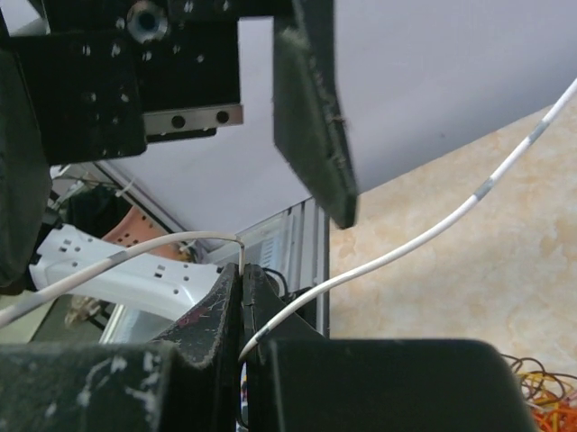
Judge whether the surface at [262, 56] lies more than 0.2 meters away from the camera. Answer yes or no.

Yes

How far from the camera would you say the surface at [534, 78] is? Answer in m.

0.553 meters, roughly.

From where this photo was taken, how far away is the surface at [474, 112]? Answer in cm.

Its depth is about 59.0 centimeters.

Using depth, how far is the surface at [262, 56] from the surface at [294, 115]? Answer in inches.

~18.3 inches

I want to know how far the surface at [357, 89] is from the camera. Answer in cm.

I'd say 58.4 centimeters.

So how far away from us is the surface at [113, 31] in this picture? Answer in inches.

5.5 inches.

